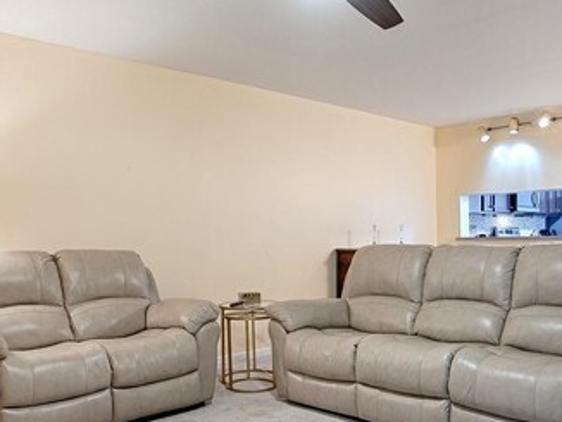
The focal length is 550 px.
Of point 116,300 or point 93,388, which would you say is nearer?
point 93,388

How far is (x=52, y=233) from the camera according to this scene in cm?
417

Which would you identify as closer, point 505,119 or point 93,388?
point 93,388

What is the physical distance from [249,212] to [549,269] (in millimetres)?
2832

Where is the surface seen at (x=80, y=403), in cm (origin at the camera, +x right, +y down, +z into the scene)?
(-114, 111, 309)

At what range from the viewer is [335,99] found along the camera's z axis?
5906mm

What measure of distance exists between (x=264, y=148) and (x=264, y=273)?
3.96 ft

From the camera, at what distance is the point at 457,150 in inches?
289

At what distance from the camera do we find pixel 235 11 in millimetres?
3618

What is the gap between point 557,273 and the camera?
318cm

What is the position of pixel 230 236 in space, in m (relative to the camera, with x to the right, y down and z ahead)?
(-0.47, 0.26, 5.16)

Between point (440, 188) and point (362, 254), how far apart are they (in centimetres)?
362

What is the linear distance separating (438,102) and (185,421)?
434 cm

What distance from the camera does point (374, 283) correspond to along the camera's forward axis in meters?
4.05

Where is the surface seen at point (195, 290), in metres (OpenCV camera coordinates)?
(-0.75, 0.72, 4.88)

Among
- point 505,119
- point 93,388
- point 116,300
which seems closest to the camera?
point 93,388

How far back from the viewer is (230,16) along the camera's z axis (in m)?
3.70

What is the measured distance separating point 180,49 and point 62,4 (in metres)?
0.99

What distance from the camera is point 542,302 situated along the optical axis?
3.19 meters

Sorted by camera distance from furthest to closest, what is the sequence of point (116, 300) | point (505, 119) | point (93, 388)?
point (505, 119)
point (116, 300)
point (93, 388)

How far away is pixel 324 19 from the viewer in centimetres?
377

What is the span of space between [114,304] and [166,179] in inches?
51.9
